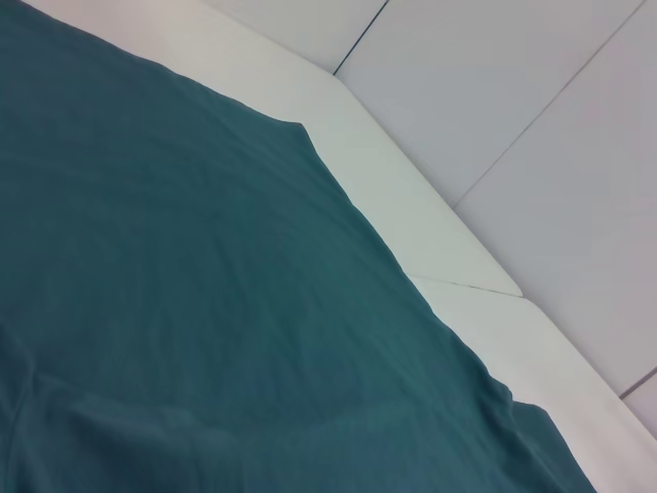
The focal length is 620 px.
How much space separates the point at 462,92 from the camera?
41.09 inches

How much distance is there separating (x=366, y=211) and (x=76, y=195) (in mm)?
403

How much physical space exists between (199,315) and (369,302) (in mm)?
206

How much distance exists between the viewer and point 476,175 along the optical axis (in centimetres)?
102.0

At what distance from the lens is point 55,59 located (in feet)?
1.677

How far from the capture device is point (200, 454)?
281 millimetres

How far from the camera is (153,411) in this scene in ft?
0.991

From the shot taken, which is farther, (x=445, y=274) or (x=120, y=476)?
(x=445, y=274)

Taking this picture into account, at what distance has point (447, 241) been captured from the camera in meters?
0.865

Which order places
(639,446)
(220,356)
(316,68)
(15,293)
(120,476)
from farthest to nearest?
1. (316,68)
2. (639,446)
3. (220,356)
4. (15,293)
5. (120,476)

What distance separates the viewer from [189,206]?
1.571 feet

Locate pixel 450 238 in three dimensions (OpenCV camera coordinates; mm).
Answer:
(183, -17, 891)

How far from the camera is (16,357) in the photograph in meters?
0.269

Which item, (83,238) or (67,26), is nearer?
(83,238)

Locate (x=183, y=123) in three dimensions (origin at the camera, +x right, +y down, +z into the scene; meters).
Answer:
(-0.129, -0.118, 0.584)

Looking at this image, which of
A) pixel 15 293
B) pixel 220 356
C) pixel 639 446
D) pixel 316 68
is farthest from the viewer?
pixel 316 68

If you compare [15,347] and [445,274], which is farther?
[445,274]

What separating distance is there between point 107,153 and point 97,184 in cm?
4.6

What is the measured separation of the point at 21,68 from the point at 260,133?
27.8cm

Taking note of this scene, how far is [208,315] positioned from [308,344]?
8.3cm

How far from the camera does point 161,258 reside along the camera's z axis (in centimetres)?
40.7

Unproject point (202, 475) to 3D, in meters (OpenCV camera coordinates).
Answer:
(-0.053, 0.100, 0.279)

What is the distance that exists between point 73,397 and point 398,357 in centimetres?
29.4
